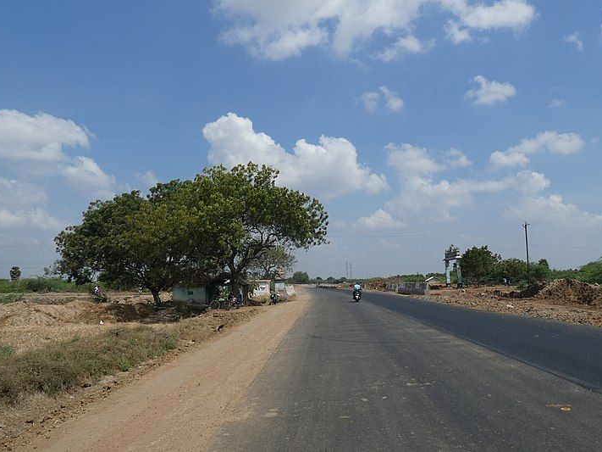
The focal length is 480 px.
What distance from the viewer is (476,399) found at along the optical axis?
7.32 meters

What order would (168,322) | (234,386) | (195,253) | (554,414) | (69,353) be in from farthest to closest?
(195,253), (168,322), (69,353), (234,386), (554,414)

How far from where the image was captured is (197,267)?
43.9 metres

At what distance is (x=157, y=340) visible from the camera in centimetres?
1684

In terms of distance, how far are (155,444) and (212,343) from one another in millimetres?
12007

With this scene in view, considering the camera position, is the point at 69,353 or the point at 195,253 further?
the point at 195,253

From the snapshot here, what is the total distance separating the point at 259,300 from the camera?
53.2m

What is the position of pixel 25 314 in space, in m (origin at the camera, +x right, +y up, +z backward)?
(-15.65, -5.02, -28.01)

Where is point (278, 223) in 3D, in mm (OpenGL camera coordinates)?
(-1870, 209, -41353)

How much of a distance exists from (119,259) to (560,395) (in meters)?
41.7

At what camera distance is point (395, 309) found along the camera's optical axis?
31.1 m

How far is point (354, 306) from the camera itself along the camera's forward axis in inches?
1417

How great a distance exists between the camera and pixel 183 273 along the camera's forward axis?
142ft

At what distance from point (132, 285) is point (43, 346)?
31.9m

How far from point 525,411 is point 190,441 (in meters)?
4.51

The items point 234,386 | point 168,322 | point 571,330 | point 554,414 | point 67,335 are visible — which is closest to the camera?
point 554,414

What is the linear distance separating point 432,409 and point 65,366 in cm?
778

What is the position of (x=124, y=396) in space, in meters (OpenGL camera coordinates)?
(-3.46, -3.35, -9.63)

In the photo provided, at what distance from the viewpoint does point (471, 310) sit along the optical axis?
27.8m

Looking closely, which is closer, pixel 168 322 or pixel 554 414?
pixel 554 414

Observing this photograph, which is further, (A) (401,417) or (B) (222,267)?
(B) (222,267)

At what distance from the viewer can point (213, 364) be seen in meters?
12.8

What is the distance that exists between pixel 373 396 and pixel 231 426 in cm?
246
